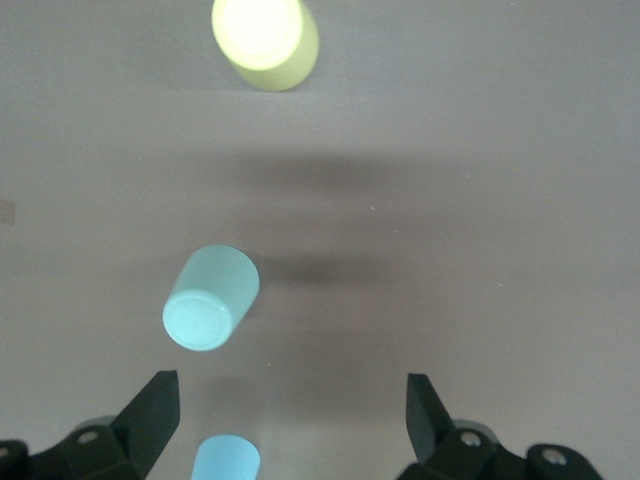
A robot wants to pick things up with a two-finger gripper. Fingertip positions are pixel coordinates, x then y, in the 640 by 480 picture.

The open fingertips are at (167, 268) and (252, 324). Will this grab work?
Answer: Yes

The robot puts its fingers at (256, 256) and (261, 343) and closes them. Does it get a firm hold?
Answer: No

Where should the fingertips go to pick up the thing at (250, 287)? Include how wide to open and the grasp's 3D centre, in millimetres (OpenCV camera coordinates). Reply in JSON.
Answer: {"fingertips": [[164, 277], [251, 322]], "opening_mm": 83, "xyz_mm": [-98, 50, 332]}

